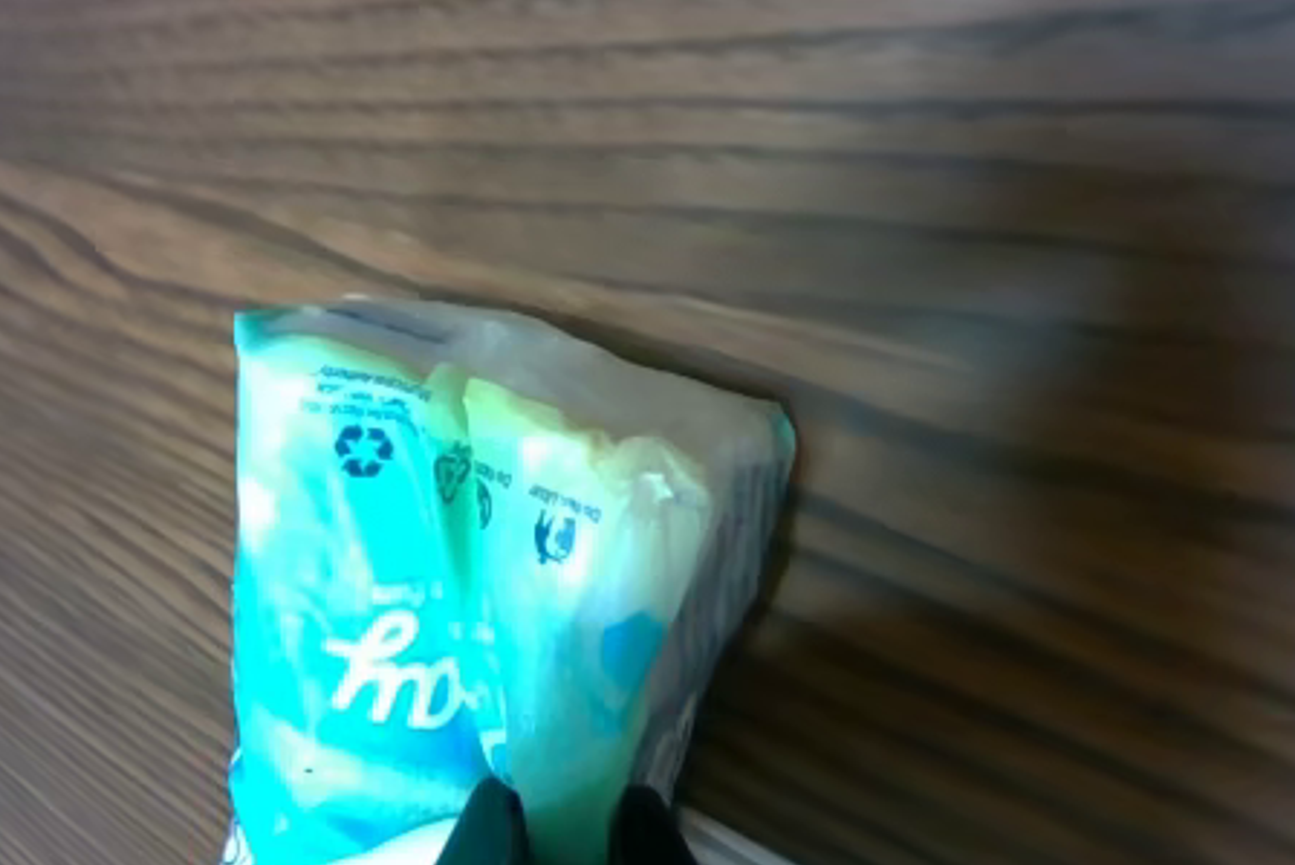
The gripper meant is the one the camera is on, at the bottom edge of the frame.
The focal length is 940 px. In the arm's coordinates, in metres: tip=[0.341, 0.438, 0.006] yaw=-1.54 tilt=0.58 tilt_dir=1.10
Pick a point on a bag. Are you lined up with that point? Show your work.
Bag: pixel (510, 493)
Where the gripper would land: (659, 777)
Error right in the picture ≈ 0.000 m
Error up in the picture ≈ 0.037 m
Picture right, in the arm's axes = (cos(yaw), sin(yaw)) = (cos(-1.54), sin(-1.54)) = (0.031, -1.000)
Picture up, in the arm's axes = (-sin(yaw), cos(yaw)) = (1.000, 0.031)
Move = error right × picture right + error up × picture up = 0.000 × (0.031, -1.000) + 0.037 × (1.000, 0.031) = (0.037, 0.001) m
Goal = tip + move = (0.341, 0.438) + (0.037, 0.001) = (0.378, 0.439) m
Length of the move = √(0.037² + 0.001²) = 0.037 m
Lined up (within 0.02 m)? 0.037 ≥ 0.02, so no
